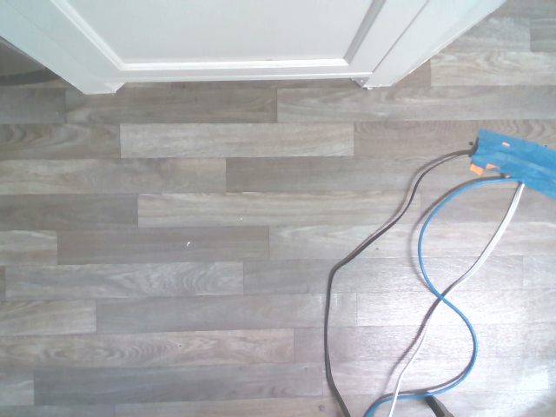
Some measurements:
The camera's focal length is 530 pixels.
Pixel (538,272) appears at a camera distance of 106 cm.
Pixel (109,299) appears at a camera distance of 101 cm.
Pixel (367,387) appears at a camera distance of 104 cm.
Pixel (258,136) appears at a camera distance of 104 cm.
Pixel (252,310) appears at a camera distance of 103 cm.
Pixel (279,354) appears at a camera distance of 103 cm.
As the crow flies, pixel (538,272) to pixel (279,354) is 54 cm.
